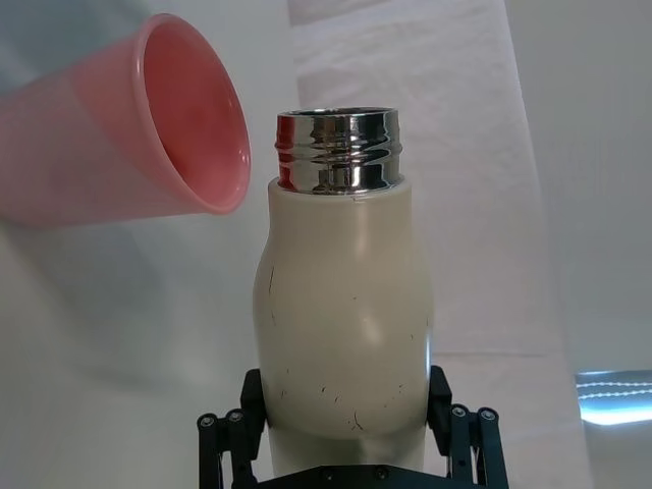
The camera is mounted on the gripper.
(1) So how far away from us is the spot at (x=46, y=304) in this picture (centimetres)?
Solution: 16.0
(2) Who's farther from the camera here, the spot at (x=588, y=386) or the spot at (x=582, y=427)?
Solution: spot at (x=588, y=386)
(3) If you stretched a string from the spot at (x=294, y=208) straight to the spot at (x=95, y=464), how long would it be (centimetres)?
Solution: 14.4
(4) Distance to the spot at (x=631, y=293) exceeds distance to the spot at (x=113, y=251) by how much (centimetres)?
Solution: 50.6
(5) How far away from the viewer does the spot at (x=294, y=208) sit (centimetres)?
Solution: 12.3
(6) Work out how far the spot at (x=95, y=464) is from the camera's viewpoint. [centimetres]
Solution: 16.9
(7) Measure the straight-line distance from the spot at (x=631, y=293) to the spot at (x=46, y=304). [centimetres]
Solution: 84.9
